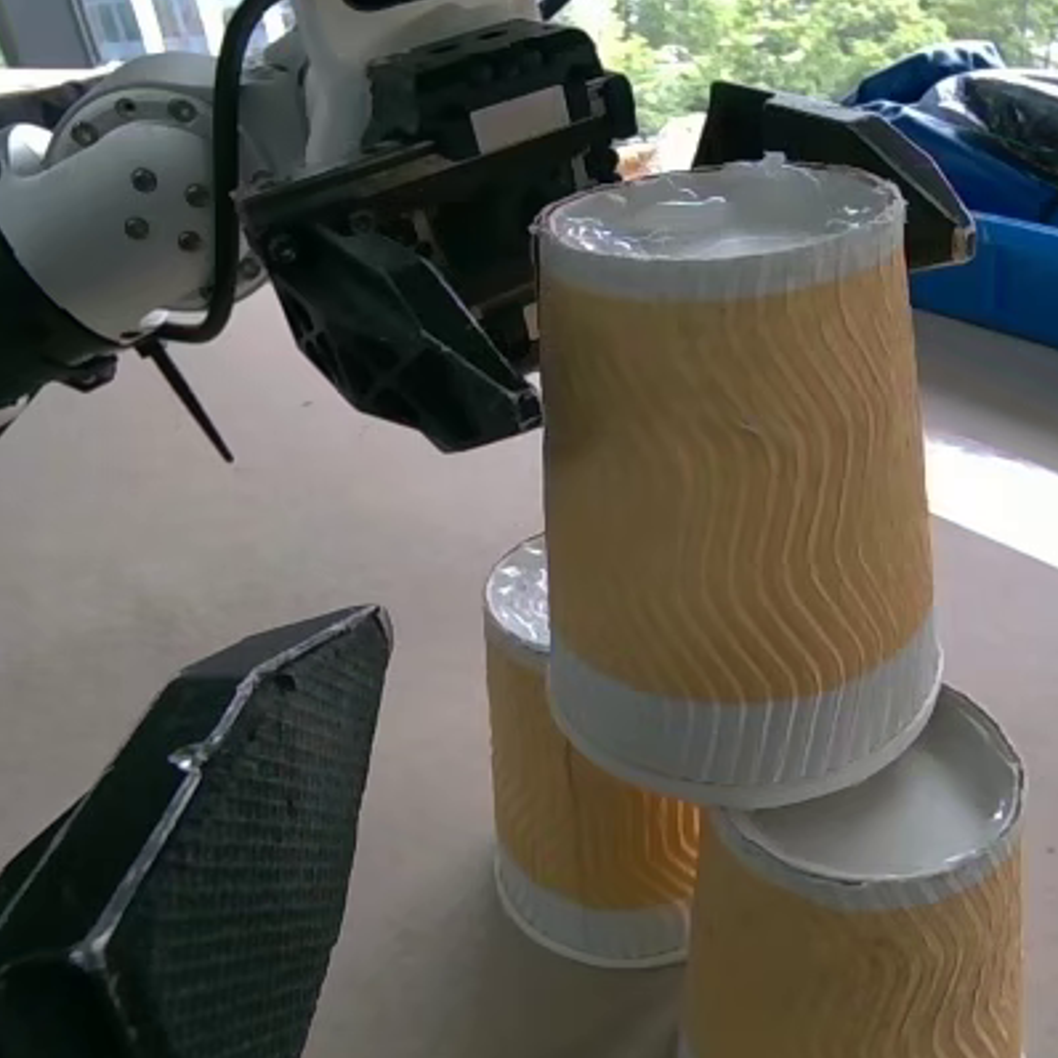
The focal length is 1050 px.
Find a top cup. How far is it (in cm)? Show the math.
Pixel: (745, 660)
Endpoints: (545, 491), (922, 480)
Span in the image = √((922 - 545)² + (491 - 480)²) = 377 px
True span ≈ 5.7 cm
Distance from the camera = focal length · true span / span in the image = 1050 · 5.7 / 377 = 15.9 cm
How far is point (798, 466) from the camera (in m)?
0.14
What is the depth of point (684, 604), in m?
0.15
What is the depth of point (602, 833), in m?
0.22
